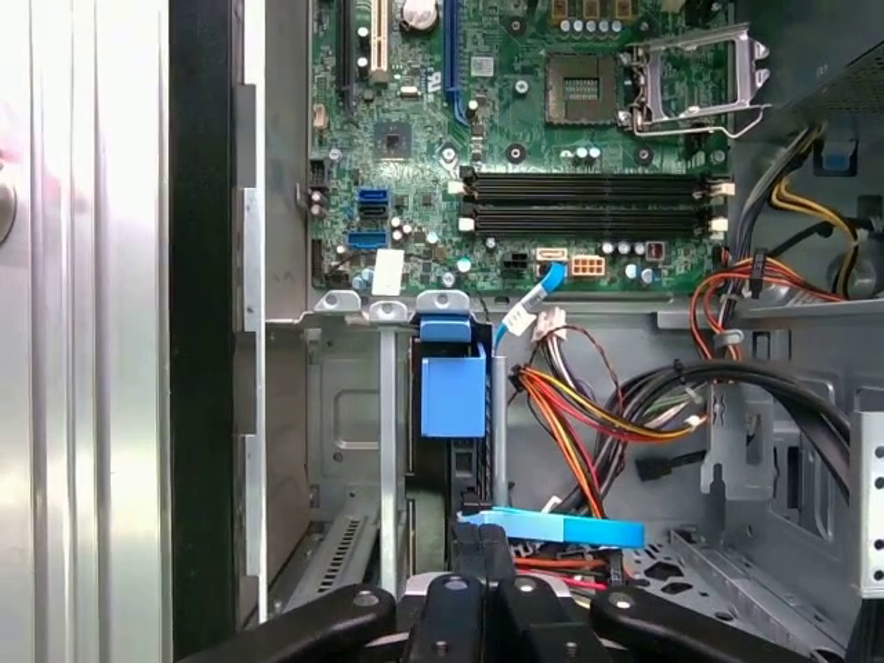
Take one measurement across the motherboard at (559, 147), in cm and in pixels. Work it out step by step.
Real size ≈ 24.1 cm
Opposite edges: (311, 147), (727, 147)
Size in the image = 727 − 311 = 416 px
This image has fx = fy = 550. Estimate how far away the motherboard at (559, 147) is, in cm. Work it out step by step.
Distance = focal length × real size / size in the image = 550 × 24.1 / 416 = 31.9 cm
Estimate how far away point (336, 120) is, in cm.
31.4
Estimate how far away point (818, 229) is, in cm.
32.6
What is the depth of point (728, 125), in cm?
30.2
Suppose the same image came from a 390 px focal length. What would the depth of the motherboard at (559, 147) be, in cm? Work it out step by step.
Distance = focal length × real size / size in the image = 390 × 24.1 / 416 = 22.6 cm
